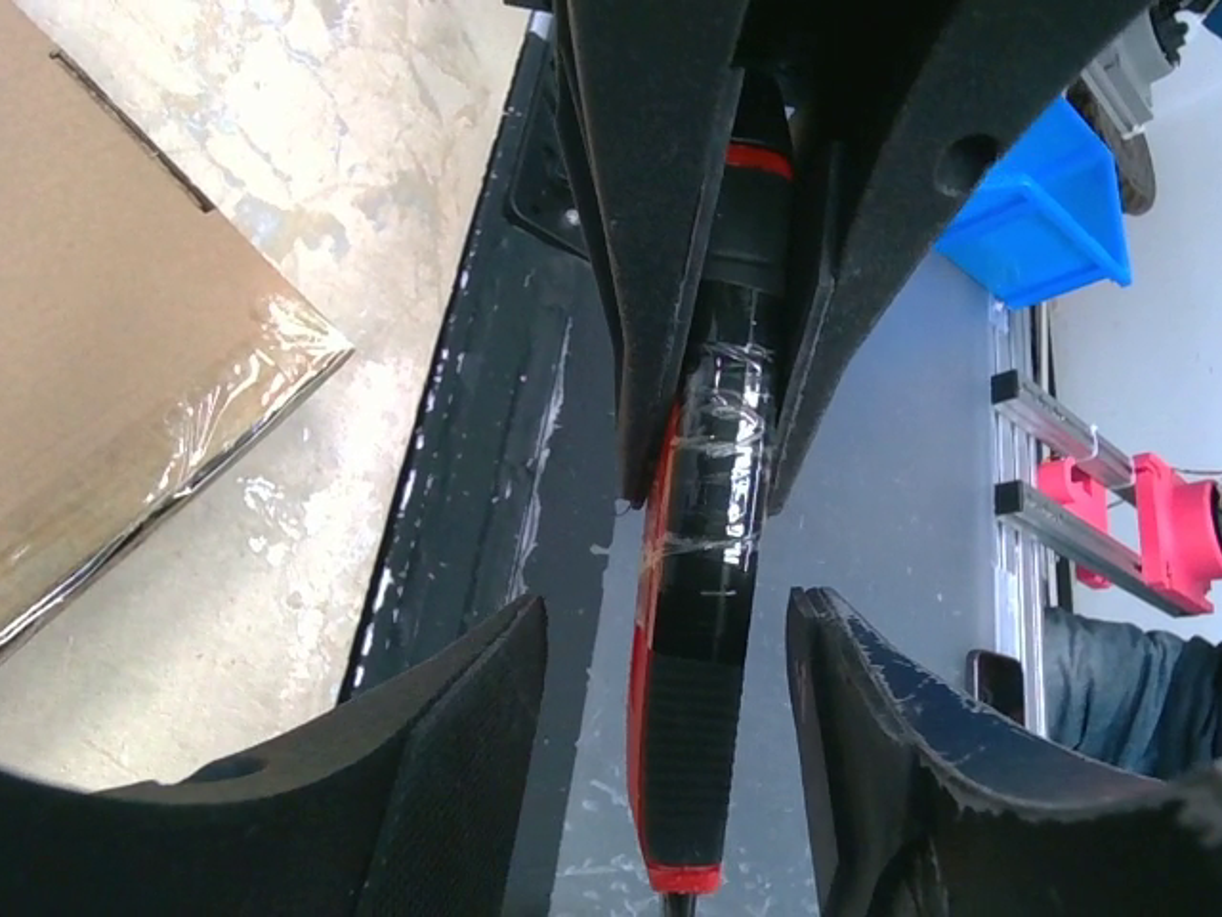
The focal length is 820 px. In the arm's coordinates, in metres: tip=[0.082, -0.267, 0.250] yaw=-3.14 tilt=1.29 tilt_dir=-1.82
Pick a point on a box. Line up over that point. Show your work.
Box: pixel (117, 344)
Where the gripper would land: (679, 600)
Offset right in the image ≈ -0.085 m
Offset up in the image ≈ 0.091 m
Image right, in the arm's axes = (cos(yaw), sin(yaw)) = (cos(-3.14), sin(-3.14)) = (-1.000, -0.002)
Image up, in the arm's axes = (-sin(yaw), cos(yaw)) = (0.002, -1.000)
Move = offset right × image right + offset up × image up = -0.085 × (-1.000, -0.002) + 0.091 × (0.002, -1.000) = (0.085, -0.091) m
Target = tip + move = (0.082, -0.267) + (0.085, -0.091) = (0.167, -0.358) m
Distance to move = √(0.085² + (-0.091)²) = 0.125 m
Lined up to begin with (within 0.02 m)? 0.125 ≥ 0.02, so no
